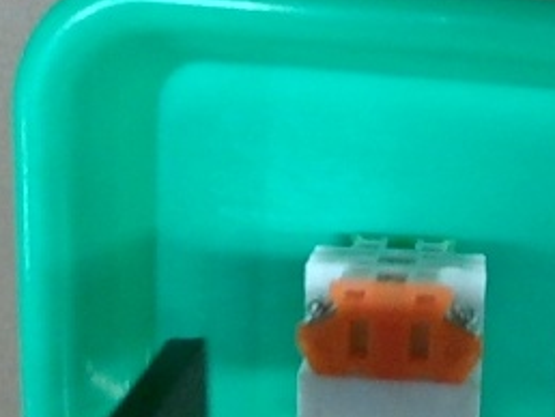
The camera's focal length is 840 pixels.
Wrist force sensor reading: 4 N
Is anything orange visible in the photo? Yes, something orange is visible.
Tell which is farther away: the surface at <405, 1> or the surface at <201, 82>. It would be the surface at <201, 82>.
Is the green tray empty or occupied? The green tray is occupied.
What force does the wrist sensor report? 4 N
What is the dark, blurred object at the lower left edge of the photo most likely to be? It is most likely part of the gripper.
